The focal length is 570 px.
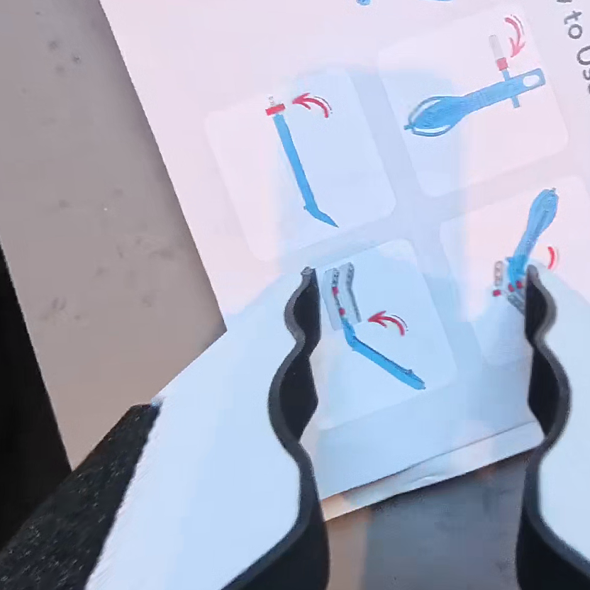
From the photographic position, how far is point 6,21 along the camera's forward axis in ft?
0.60

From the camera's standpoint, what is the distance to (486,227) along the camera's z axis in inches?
5.79

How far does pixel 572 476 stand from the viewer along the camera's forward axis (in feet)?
0.23

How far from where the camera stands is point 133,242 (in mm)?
174

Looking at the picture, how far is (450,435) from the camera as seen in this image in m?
0.15
